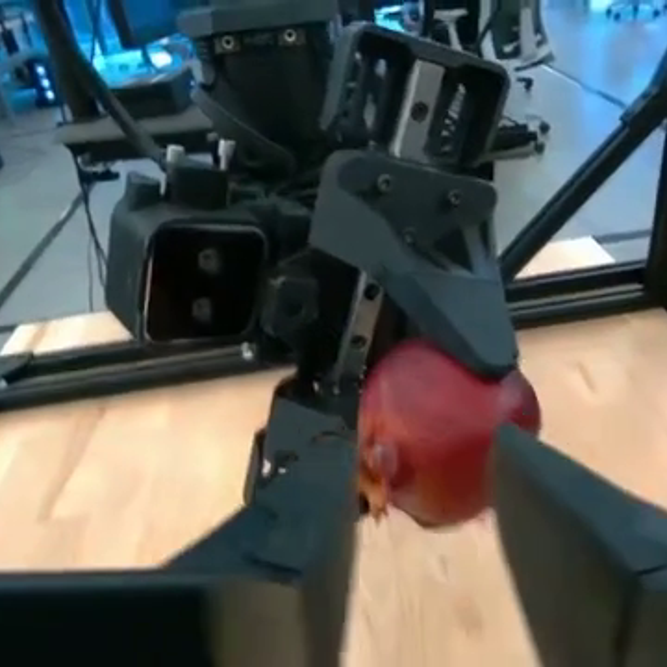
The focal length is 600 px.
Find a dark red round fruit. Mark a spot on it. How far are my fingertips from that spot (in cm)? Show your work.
Where the fingertips would meet: at (419, 444), depth ≈ 11.0 cm
Dark red round fruit: at (436, 410), depth ≈ 13.7 cm
Forward = object depth - fingertip depth = 13.7 - 11.0 = 2.7 cm
Right of the fingertips ≈ 0.6 cm
Down from the fingertips ≈ -0.3 cm
Distance = √(forward² + right² + down²) = √(2.7² + 0.6² + (-0.3)²) = 2.8 cm
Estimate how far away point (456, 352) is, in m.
0.144
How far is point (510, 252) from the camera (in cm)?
57.6
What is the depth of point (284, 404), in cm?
20.6
